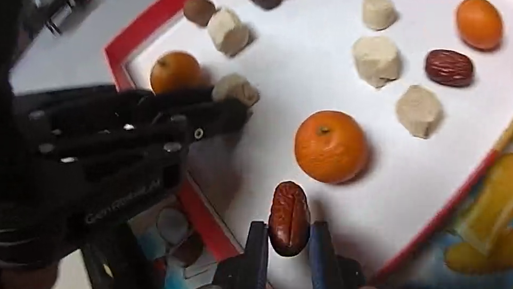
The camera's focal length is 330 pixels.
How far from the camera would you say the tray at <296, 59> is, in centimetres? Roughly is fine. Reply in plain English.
Relative to the camera, the tray at <296, 59> sits at a depth of 20 centimetres.
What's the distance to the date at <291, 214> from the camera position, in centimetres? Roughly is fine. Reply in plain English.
The date at <291, 214> is at a depth of 12 centimetres.
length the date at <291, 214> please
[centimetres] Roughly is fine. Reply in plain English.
The real-world length of the date at <291, 214> comes to approximately 3 centimetres.
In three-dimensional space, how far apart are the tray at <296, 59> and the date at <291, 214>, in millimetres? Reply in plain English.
Between the tray at <296, 59> and the date at <291, 214>, the distance is 111 millimetres.
